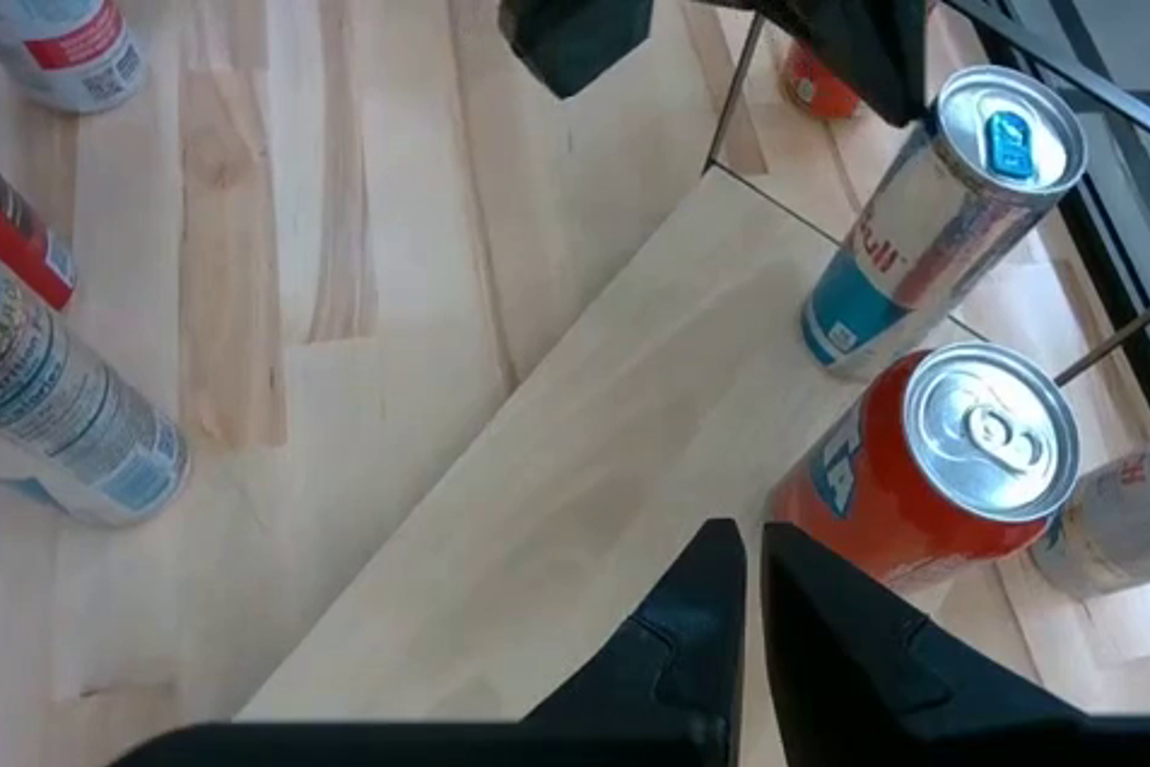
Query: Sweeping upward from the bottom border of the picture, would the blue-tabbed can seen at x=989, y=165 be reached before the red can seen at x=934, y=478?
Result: no
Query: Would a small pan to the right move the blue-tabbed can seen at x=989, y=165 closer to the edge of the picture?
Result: no
